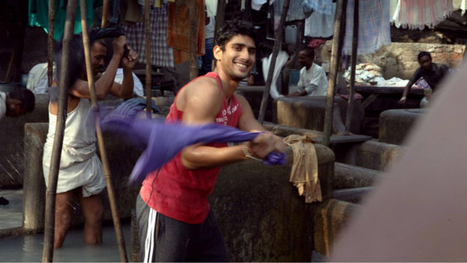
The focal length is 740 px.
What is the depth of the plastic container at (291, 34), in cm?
1535.9
